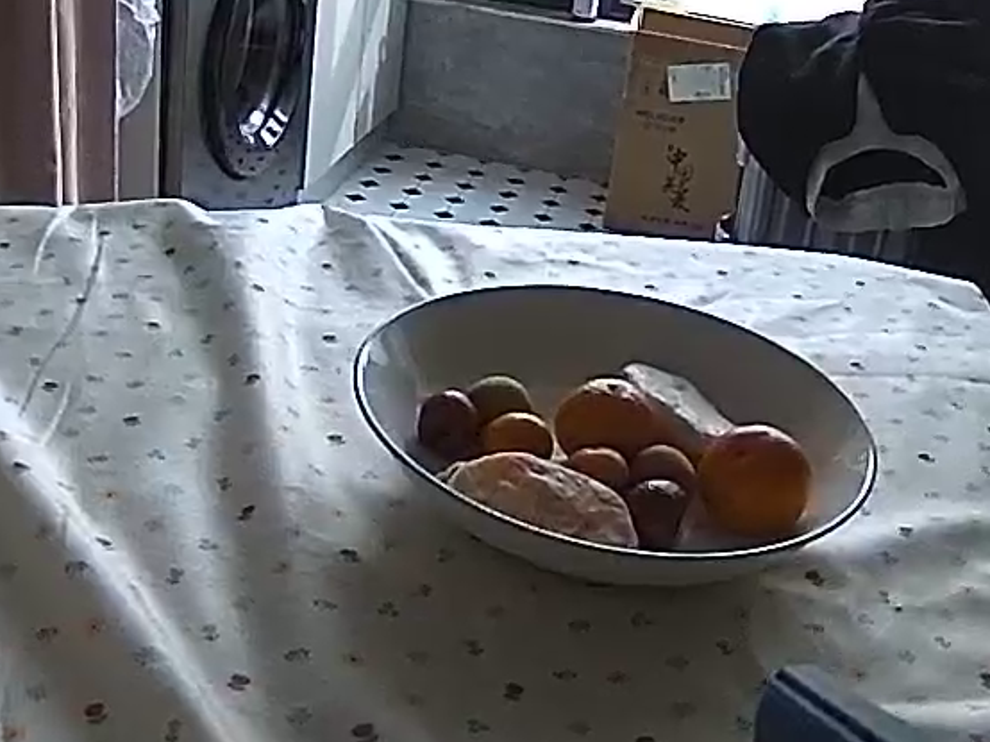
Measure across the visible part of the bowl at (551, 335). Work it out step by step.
Physical size ≈ 20.1 cm
Edge pixels: (354, 373), (862, 500)
Size in the image = √((862 - 354)² + (500 - 373)²) = 524 px
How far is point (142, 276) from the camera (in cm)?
66.4
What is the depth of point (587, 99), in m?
2.96
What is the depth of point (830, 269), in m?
0.75
